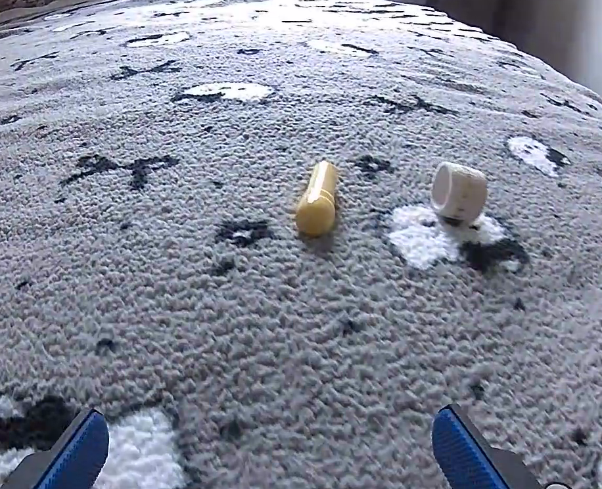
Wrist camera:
Is it the case that the grey fleece blanket seen at (206, 302) is closer to the camera than the small yellow tube-shaped bottle seen at (317, 197)? Return JSON.
Answer:
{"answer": true}
Along the viewing direction, how far away is the white roll seen at (459, 190), in meters? Return JSON.
Answer:
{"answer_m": 0.224}
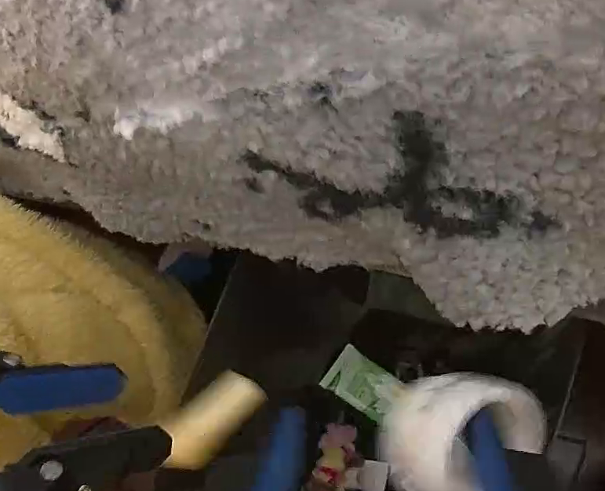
Is it the case that the surface at (384, 87) is closer to the camera than the small pink-and-yellow wrapper seen at (333, 458)? Return JSON.
Answer:
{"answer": true}
Along the viewing direction, how far away is the green carton seen at (361, 383), in meters? Return JSON.
Answer:
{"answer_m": 0.394}
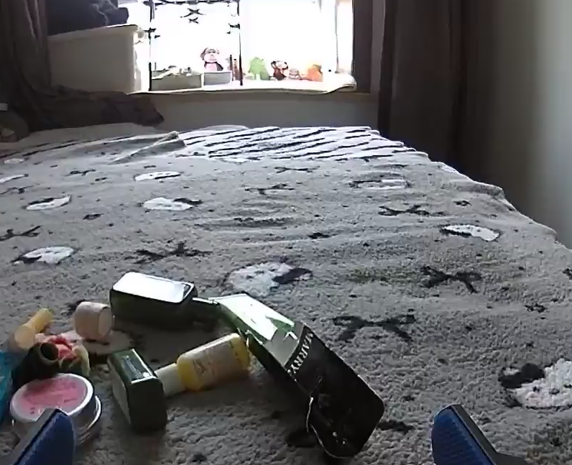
Is it the case that the dark green bottle seen at (156, 298) is closer to the camera than the black carton seen at (318, 389)? Return JSON.
Answer:
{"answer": false}
Along the viewing direction, how far away is the dark green box seen at (138, 389), in meters? Return JSON.
Answer:
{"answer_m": 0.269}
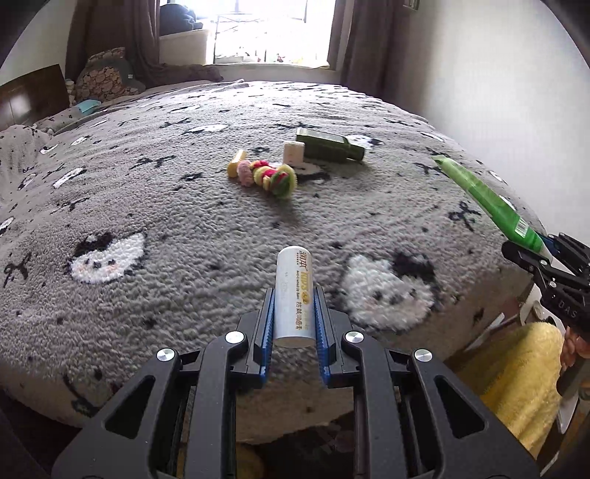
Is it the case that the surface at (335, 168) is closer to the camera than the white lip-balm tube seen at (294, 295)? Return JSON.
Answer:
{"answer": false}
Along the viewing direction, how far away is the surface at (282, 51), in meters? Return JSON.
Answer:
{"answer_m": 1.761}
